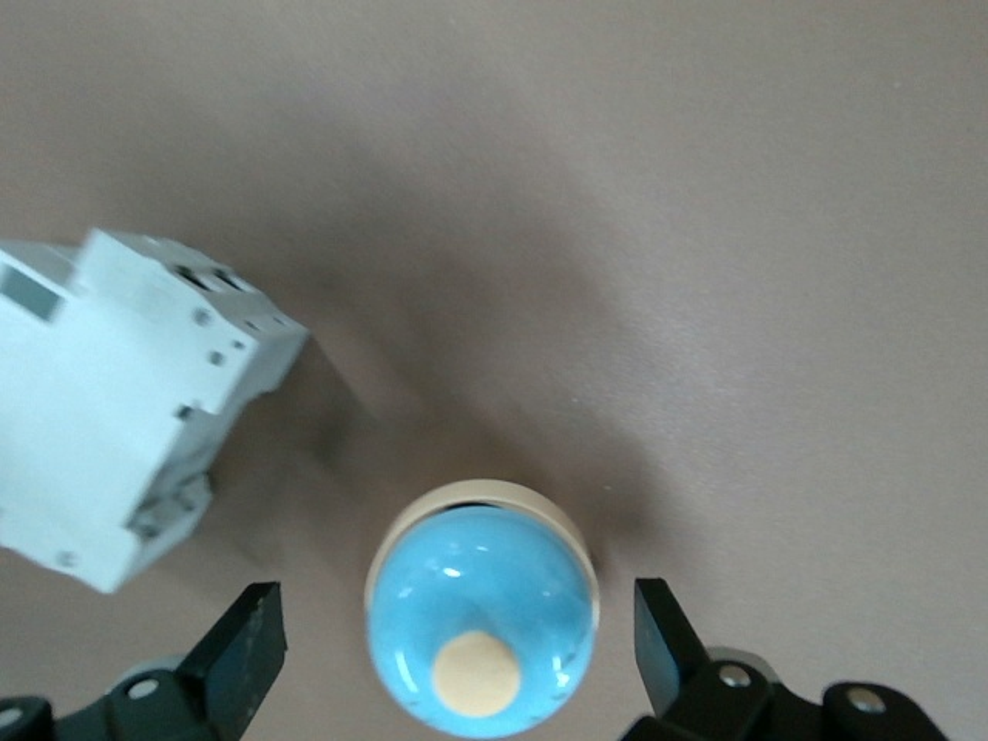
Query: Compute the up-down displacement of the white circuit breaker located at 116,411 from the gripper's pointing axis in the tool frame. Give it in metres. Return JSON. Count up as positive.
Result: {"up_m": 0.054}
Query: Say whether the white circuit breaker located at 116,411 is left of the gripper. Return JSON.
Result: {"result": true}
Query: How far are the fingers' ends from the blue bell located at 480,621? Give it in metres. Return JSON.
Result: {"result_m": 0.029}
